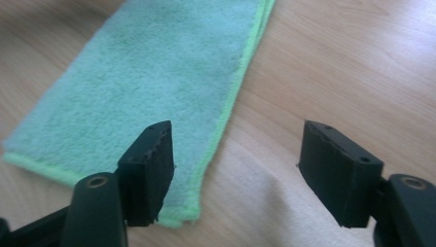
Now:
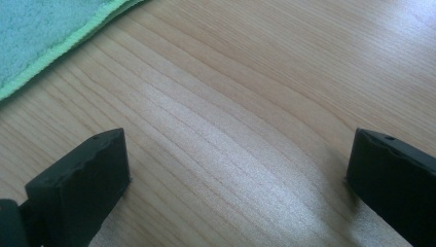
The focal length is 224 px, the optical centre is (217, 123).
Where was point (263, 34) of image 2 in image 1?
[269, 70]
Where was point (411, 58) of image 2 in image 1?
[382, 88]
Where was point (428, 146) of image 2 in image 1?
[389, 156]
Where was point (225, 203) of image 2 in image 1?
[242, 194]
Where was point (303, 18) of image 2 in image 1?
[300, 56]
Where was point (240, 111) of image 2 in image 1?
[251, 130]
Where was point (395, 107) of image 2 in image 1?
[367, 127]
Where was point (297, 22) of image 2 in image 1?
[295, 59]
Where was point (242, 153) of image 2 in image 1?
[253, 160]
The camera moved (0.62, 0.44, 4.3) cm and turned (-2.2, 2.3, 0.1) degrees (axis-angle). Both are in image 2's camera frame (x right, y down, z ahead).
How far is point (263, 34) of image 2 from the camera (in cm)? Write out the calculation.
In image 1: (269, 70)
Lens distortion: small
Corrected for the turn = (269, 70) rotated by (2.2, -2.3, -0.1) degrees = (260, 61)
Parallax in y = 61 - 34 = 27 px
Pixels from centre = 61 - 123 = -62 px
Depth = (focal length * move down - pixels from centre * move ahead) / parallax = (224 * 0.44 - (-62) * 4.3) / 27 = (98.56 - (-266.6)) / 27 = 365.16 / 27 = 13.5 cm
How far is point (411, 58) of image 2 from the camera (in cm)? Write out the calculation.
In image 1: (382, 88)
Lens distortion: small
Corrected for the turn = (382, 88) rotated by (2.2, -2.3, -0.1) degrees = (369, 80)
Parallax in x = 369 - 411 = -42 px
Pixels from centre = 369 - 217 = 152 px
Depth = (focal length * move right - pixels from centre * move ahead) / parallax = (224 * 0.62 - 152 * 4.3) / (-42) = (138.88 - 653.6) / (-42) = -514.72 / (-42) = 12.3 cm
